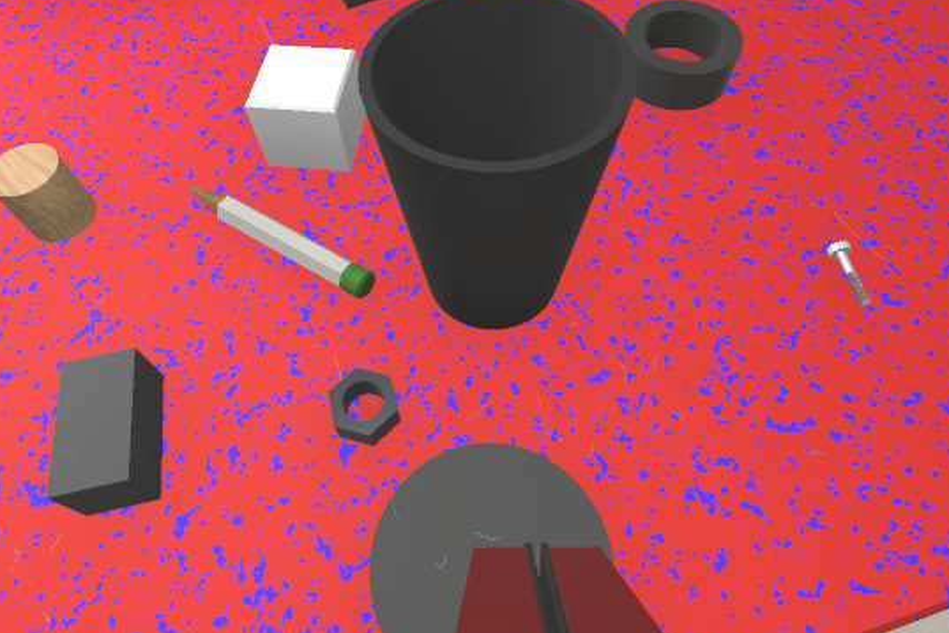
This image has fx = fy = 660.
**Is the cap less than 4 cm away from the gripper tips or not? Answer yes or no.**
no

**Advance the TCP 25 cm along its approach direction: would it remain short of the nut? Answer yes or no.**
no

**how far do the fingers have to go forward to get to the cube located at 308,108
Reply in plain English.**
It's 16.0 cm.

